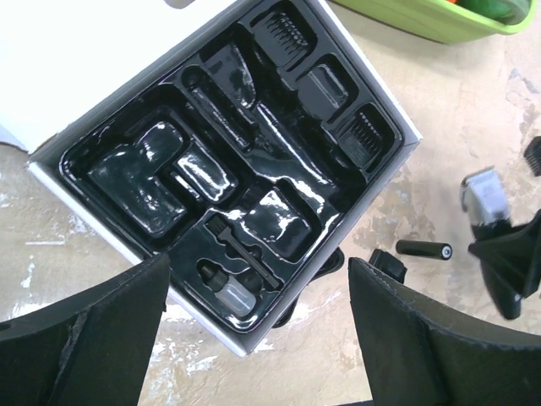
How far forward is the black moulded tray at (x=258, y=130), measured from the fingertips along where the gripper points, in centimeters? 15.7 cm
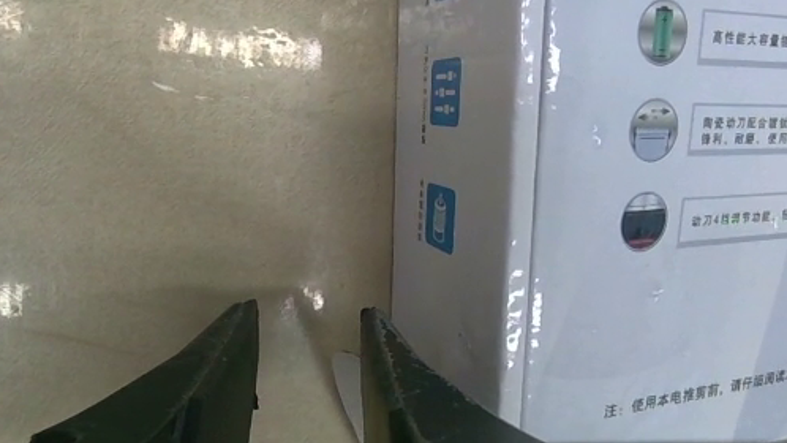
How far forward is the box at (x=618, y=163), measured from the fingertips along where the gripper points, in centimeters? 1.4 cm
